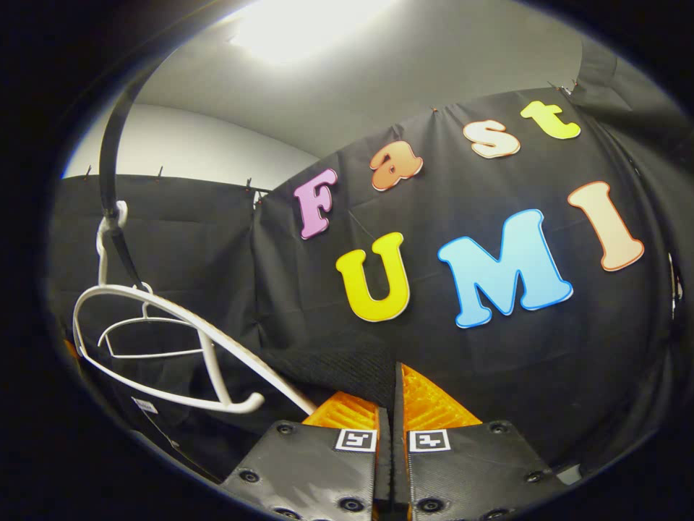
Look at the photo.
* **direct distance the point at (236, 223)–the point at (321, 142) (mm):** 2300
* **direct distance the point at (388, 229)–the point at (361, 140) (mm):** 631
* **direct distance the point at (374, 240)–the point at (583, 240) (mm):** 671
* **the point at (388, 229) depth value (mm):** 780
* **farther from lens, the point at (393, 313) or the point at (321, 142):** point at (321, 142)
